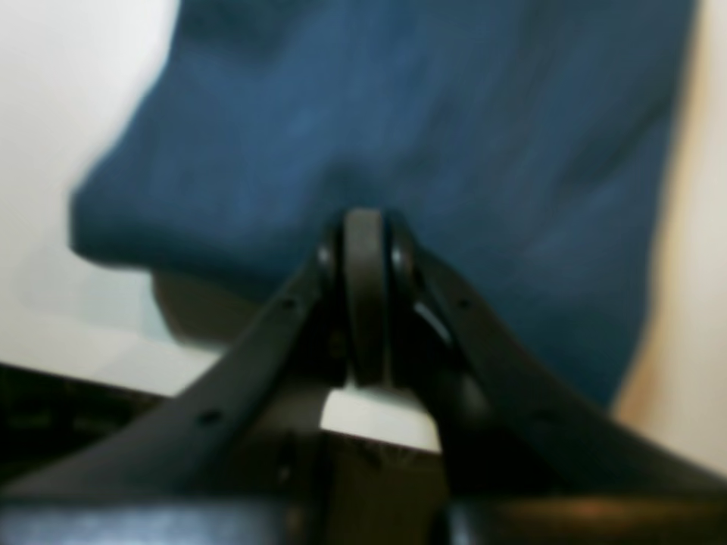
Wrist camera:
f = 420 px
how far away is the spot at (637, 139) from the camera in this shot
Use centimeters. A rough figure will do. Don't use digits.
sixteen centimetres

What's the range from the camera to the spot at (78, 275) in centimeters? A rough figure will do. Don't use digits.
seventeen centimetres

What is the distance between the camera and the spot at (722, 438) in centimeters? A rough figure will do. Don't use digits.
fifteen centimetres

Tell me the distance from the camera to the spot at (625, 256). Use centimeters. A rough figure will do. Don't use digits.
sixteen centimetres

Say how far the spot at (637, 139) is from the spot at (627, 412). Use centimeters. A rough figure will do. Don't use digits.
eleven centimetres

The spot at (627, 412) — depth in centimeters? A rough figure will do. Don't use digits.
sixteen centimetres

